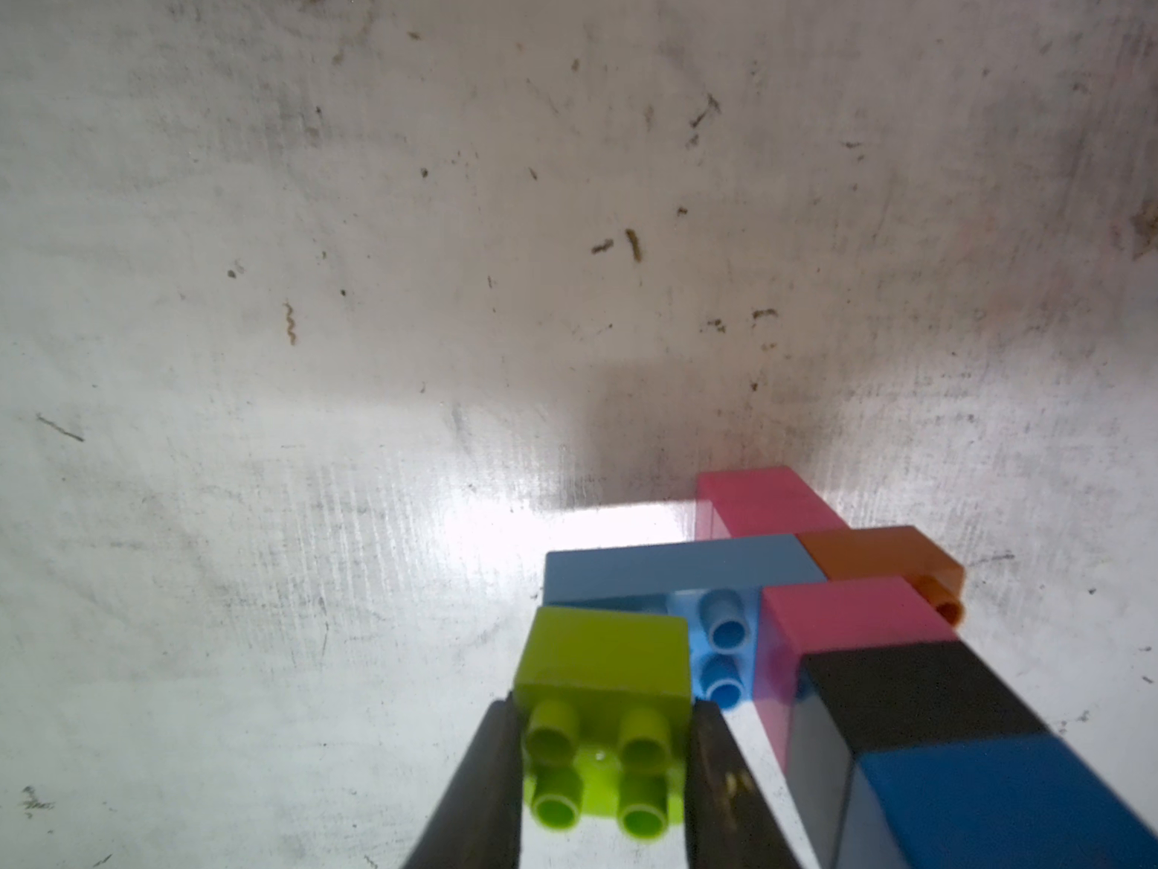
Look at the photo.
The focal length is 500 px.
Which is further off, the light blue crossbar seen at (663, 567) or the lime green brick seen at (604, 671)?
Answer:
The light blue crossbar.
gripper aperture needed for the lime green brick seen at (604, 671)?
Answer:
2.9 centimetres.
